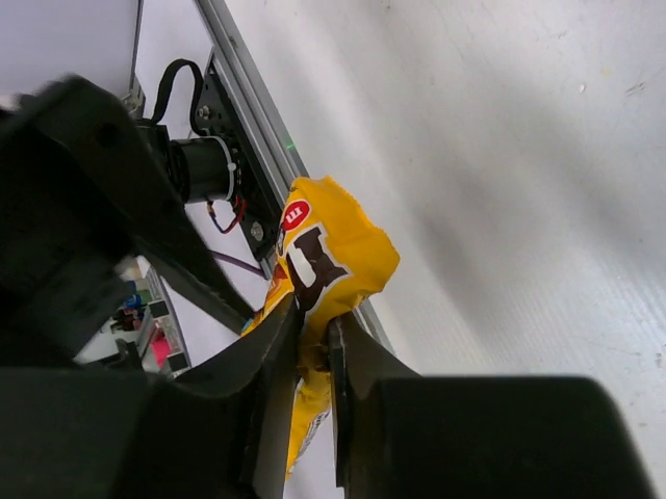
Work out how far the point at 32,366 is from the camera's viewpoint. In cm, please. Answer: The depth is 12.0 cm.
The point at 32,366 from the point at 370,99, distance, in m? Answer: Just about 0.230 m.
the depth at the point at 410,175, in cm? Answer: I'd say 25.4 cm.
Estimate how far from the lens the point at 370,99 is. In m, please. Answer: It's roughly 0.266 m from the lens.
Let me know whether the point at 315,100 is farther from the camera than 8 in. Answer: yes
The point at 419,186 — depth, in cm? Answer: Roughly 25.0 cm from the viewpoint.
